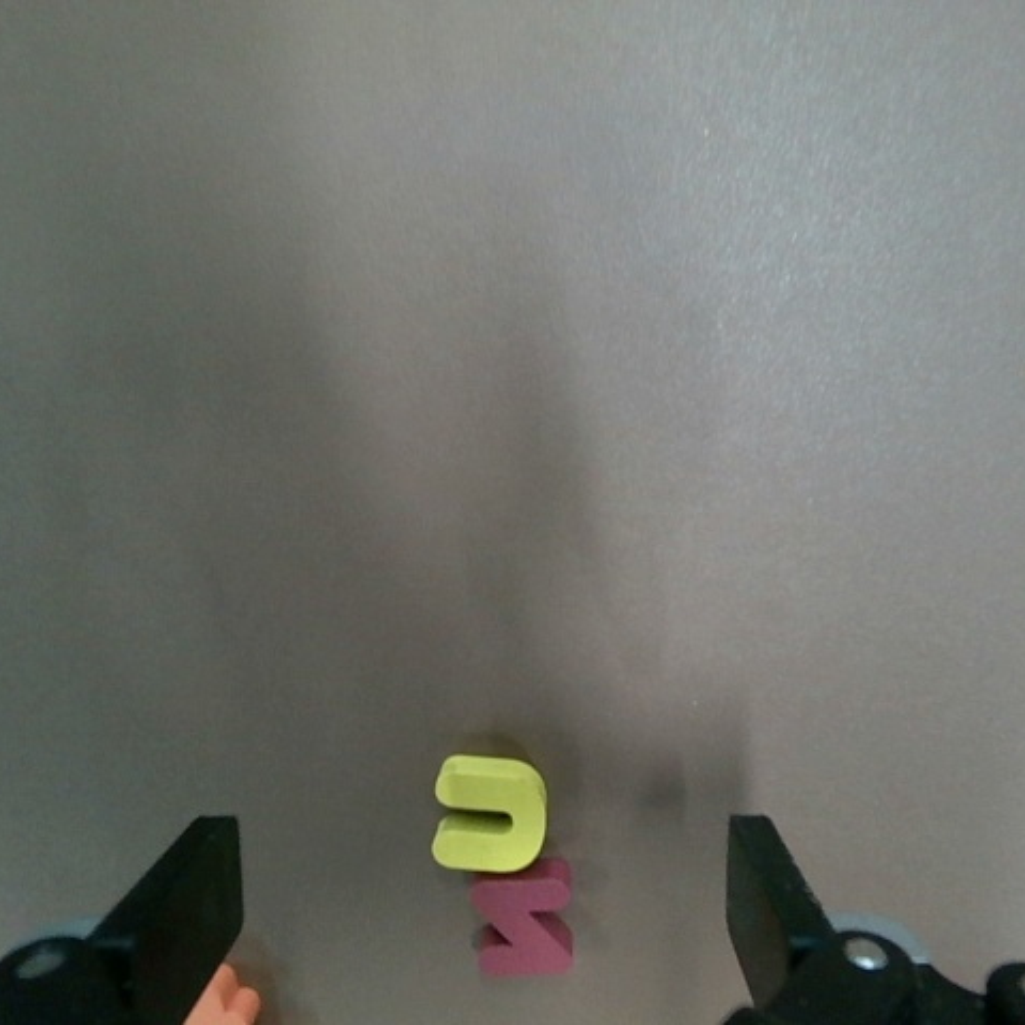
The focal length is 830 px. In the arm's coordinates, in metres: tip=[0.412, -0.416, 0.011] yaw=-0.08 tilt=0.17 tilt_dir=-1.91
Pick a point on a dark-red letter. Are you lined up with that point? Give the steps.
Dark-red letter: at (526, 917)
Spot straight below the gripper: (492, 796)
Gap right in the image ≈ 0.006 m
Gap up in the image ≈ -0.031 m
Image right, in the arm's axes = (cos(yaw), sin(yaw)) = (cos(-0.08), sin(-0.08)) = (0.997, -0.080)
Image up, in the arm's axes = (-sin(yaw), cos(yaw)) = (0.080, 0.997)
Move = gap right × image right + gap up × image up = 0.006 × (0.997, -0.080) + (-0.031) × (0.080, 0.997) = (0.004, -0.031) m
Target = tip + move = (0.412, -0.416) + (0.004, -0.031) = (0.416, -0.447) m
Length of the move = √(0.004² + (-0.031)²) = 0.031 m
Lined up (within 0.02 m)? 0.031 ≥ 0.02, so no
